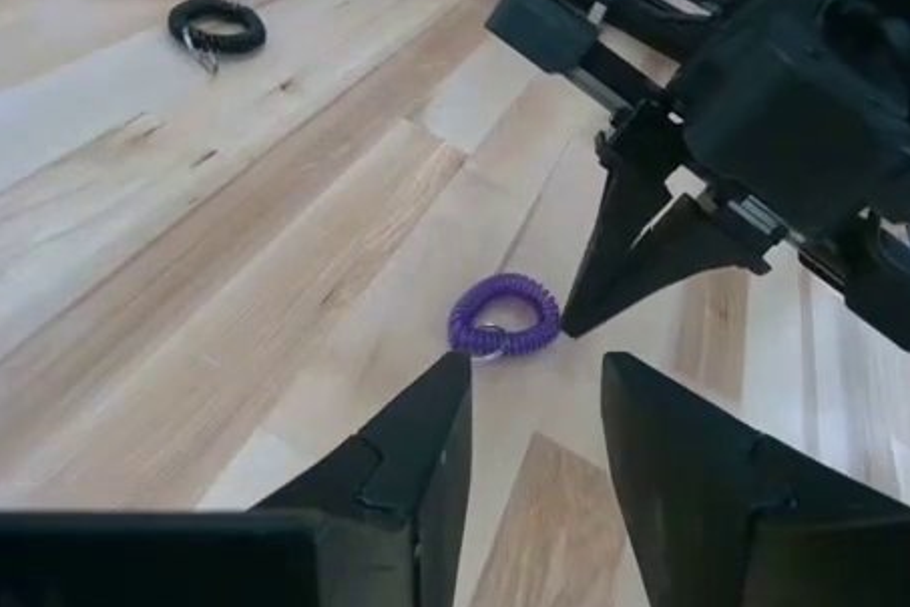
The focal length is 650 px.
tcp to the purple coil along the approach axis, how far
19.1 cm

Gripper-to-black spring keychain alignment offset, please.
left by 15.8 cm / up by 5.1 cm

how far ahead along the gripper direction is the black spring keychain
27.0 cm

